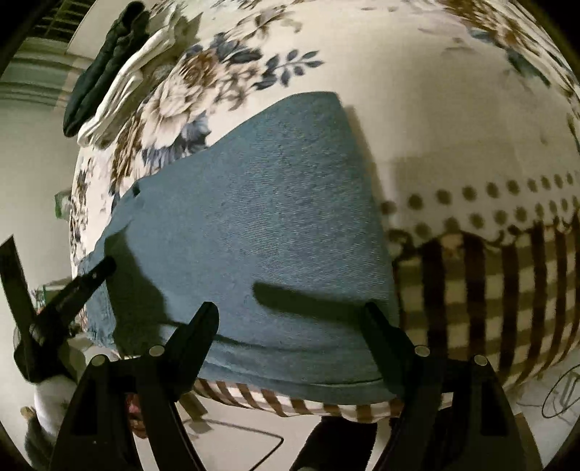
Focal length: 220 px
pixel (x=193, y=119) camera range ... 26.6 centimetres
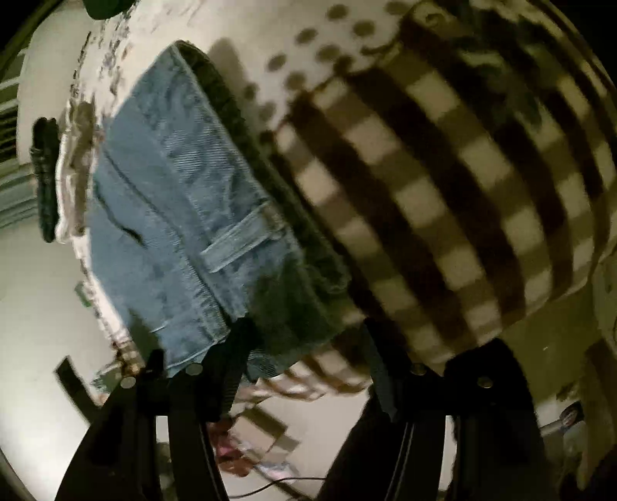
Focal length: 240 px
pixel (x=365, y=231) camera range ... 9.4 centimetres
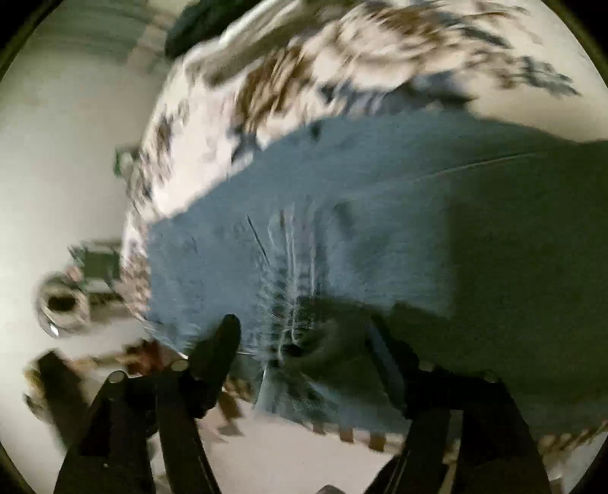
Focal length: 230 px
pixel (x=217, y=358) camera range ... 8.2 centimetres
